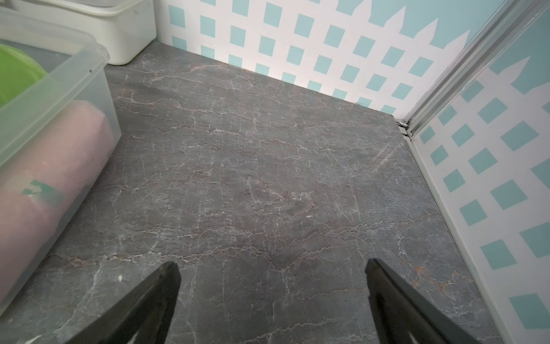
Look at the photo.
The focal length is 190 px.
To reach the storage box at pixel x=60, y=129, the hand has to go left.
The pink roll at pixel x=60, y=162 lies roughly 176mm from the fingertips.
Ignoring sideways offset, the storage box at pixel x=60, y=129 is ahead of the fingertips along the gripper's axis by 86mm.
